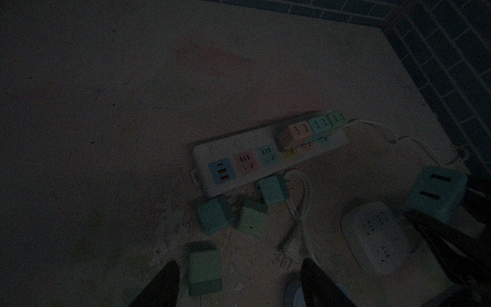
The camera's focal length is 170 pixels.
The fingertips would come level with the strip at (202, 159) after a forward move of 0.179 metres.
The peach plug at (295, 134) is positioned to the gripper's right.
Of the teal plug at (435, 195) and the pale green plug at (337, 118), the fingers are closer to the teal plug.
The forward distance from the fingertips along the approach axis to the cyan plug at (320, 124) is 0.221 metres.
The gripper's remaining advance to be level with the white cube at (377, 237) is 0.149 metres.
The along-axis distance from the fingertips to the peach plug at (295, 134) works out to 0.193 metres.
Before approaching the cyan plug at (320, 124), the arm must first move 0.139 metres to the right and 0.019 metres up.
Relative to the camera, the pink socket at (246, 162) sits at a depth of 0.280 metres.
